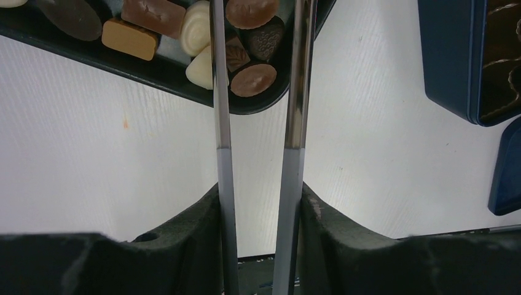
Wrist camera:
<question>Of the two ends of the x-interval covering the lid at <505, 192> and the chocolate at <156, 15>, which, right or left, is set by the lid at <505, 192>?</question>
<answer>Right</answer>
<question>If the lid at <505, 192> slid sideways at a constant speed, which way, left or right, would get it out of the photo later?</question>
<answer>Left</answer>
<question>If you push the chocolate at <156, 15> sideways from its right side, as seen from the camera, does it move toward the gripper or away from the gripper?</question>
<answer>Away from the gripper</answer>
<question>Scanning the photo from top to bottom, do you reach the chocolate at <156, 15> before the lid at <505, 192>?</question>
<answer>Yes</answer>
